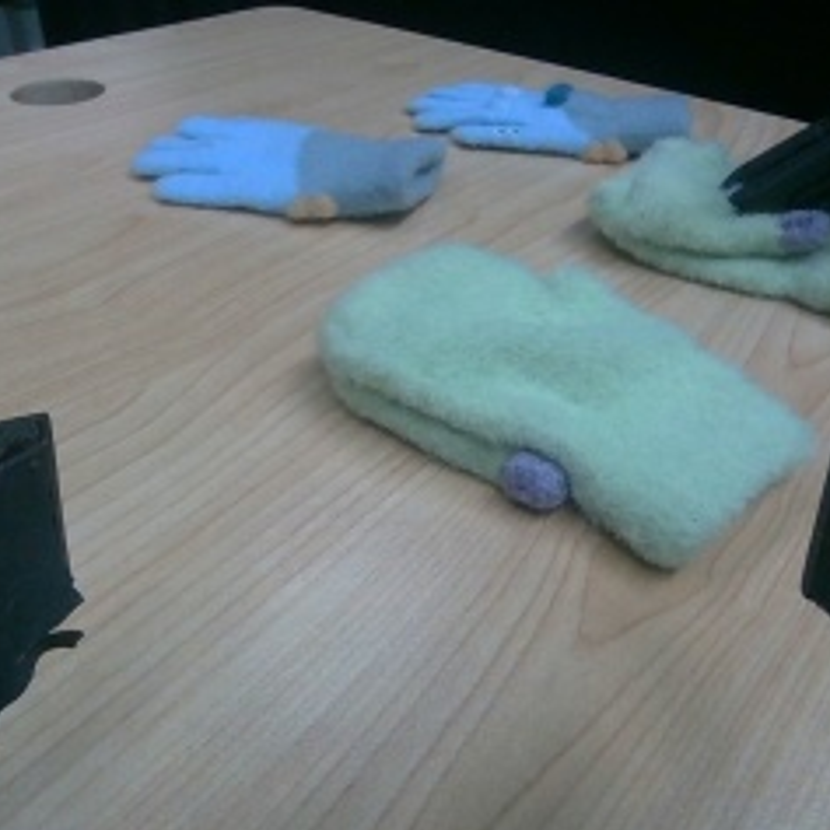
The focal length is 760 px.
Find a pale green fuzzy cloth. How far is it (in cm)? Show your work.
Pixel: (495, 358)
Edge pixels: (357, 288), (761, 490)
Apparent span = sqrt((761 - 357)**2 + (490 - 288)**2) = 452 px
Physical span ~ 10.7 cm
Distance from the camera = focal length * physical span / apparent span = 760 * 10.7 / 452 = 18.0 cm
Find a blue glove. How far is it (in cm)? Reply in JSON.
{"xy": [306, 173], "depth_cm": 30.1}
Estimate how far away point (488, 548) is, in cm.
16.8
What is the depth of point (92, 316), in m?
0.24
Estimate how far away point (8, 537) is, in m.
0.08
